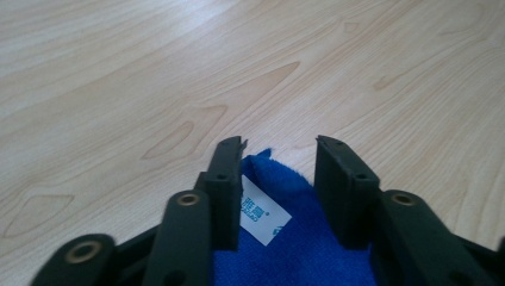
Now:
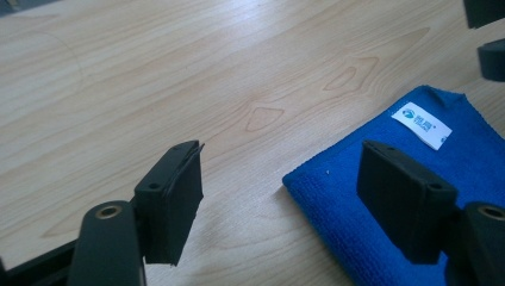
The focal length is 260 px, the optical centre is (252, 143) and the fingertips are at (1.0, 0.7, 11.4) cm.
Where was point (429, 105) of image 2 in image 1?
[264, 181]
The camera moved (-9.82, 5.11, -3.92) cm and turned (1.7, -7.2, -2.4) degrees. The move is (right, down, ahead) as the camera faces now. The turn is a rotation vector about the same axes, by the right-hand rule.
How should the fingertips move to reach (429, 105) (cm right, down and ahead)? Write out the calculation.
In image 1: (264, 181)
Lens distortion: small
With the camera's turn undone = (264, 181) rotated by (-1.7, 7.2, 2.4) degrees = (295, 191)
Parallax in x = 295 - 429 = -134 px
Pixels from centre = 295 - 252 = 43 px
Depth = (focal length * move right - pixels from centre * move ahead) / parallax = (260 * (-9.82) - 43 * (-3.92)) / (-134) = (-2553.2 - (-168.56)) / (-134) = -2384.64 / (-134) = 17.8 cm
Right of the camera = (x - centre x) * depth / focal length = (429 - 252) * 17.8 / 260 = 12.1 cm
Down from the camera = (y - centre y) * depth / focal length = (105 - 143) * 17.8 / 260 = -2.6 cm
From the fingertips = (right, down, depth) - fingertips = (12.1, -2.6, 17.8) - (1.0, 0.7, 11.4) = (11.1, -3.3, 6.4) cm
Between the fingers? no
